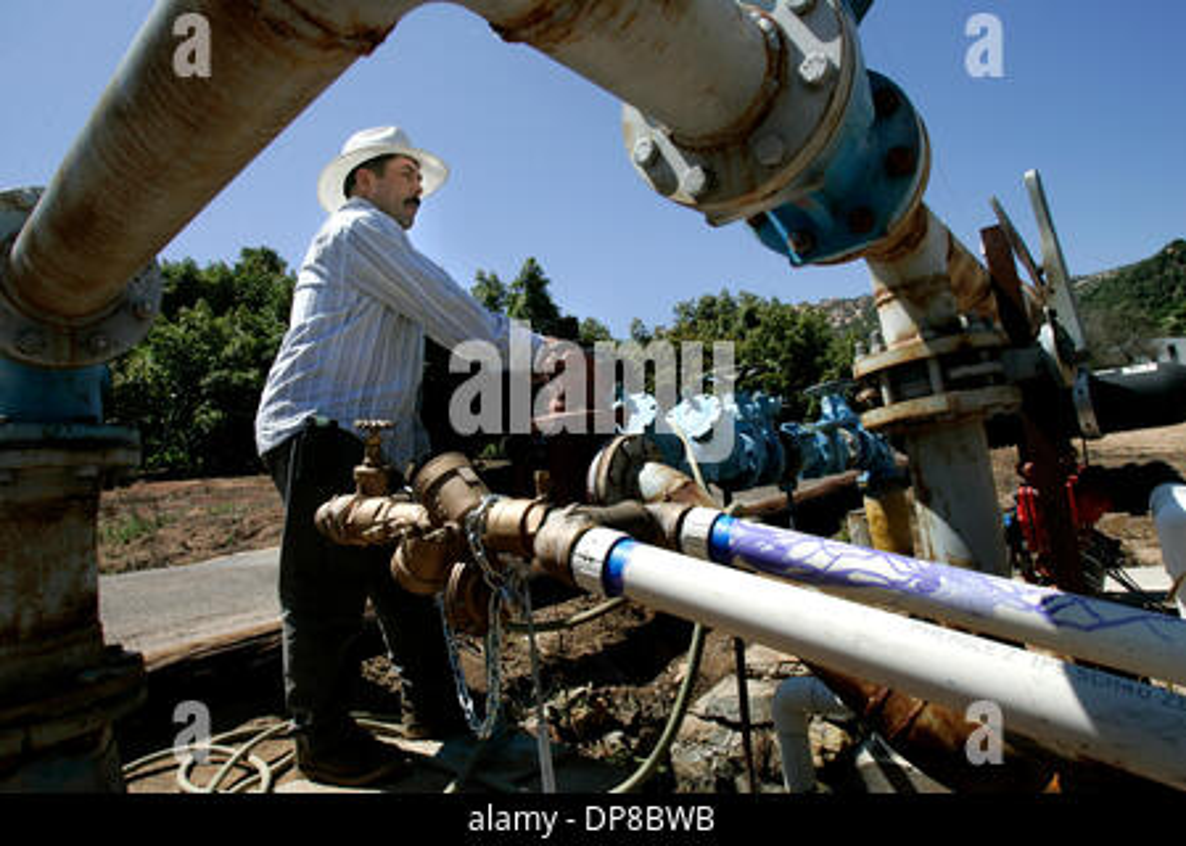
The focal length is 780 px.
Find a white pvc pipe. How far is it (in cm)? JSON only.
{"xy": [799, 728], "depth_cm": 186.1}
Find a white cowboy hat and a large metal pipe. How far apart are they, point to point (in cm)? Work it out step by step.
White cowboy hat: pixel (368, 152), depth ≈ 231.5 cm
Large metal pipe: pixel (941, 384), depth ≈ 156.7 cm
Offset in the image plane ≈ 153.9 cm
Depth offset = 231.5 - 156.7 = 74.8 cm
Distance = √(offset in the image plane² + depth offset²) = √(153.9² + 74.8²) = 171.1 cm
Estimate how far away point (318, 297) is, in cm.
204.0
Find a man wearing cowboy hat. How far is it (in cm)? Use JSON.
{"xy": [326, 445], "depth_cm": 198.0}
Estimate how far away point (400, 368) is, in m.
2.090
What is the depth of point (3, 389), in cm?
158.8
